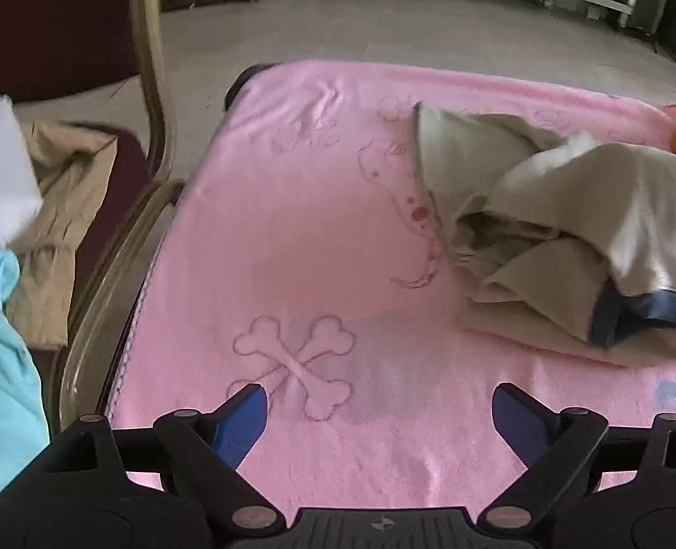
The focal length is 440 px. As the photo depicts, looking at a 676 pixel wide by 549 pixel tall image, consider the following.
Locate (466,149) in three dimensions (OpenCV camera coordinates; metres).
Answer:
(0.128, -0.128, 0.414)

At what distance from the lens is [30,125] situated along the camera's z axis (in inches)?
11.10

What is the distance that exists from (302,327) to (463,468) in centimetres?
14.1

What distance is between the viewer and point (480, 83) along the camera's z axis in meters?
0.497

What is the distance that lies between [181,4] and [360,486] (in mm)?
2425

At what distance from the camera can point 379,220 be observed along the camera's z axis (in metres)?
0.356

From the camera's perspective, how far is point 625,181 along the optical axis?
0.207m

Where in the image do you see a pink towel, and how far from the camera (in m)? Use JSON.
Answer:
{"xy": [321, 237], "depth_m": 0.347}

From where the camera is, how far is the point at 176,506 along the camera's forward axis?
6.0 cm

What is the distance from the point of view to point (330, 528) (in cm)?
5.6

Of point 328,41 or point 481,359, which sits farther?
point 328,41

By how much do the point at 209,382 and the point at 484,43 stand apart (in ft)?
5.591

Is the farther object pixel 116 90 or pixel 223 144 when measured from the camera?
pixel 116 90

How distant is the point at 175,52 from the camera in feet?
5.106

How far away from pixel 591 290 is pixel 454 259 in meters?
0.113

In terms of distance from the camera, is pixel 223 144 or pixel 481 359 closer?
pixel 481 359

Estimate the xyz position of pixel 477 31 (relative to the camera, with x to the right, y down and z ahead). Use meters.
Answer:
(0.565, -1.042, 1.567)

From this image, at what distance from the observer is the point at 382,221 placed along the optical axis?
0.355 m

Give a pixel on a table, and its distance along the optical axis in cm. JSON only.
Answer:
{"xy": [238, 82], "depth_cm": 55.7}

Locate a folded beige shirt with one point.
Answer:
(572, 233)
